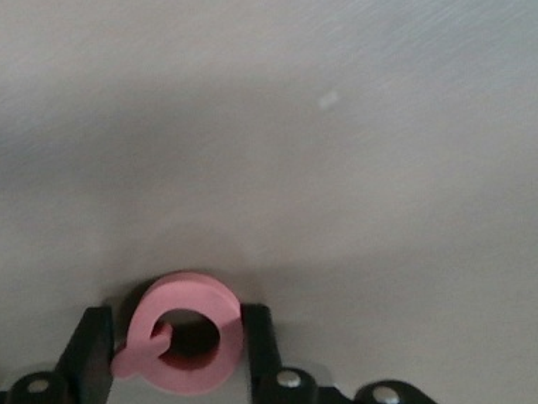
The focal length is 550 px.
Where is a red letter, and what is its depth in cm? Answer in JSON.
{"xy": [189, 293], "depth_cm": 14.3}
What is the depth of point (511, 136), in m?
0.14
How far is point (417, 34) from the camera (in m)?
0.14
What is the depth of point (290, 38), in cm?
14.4
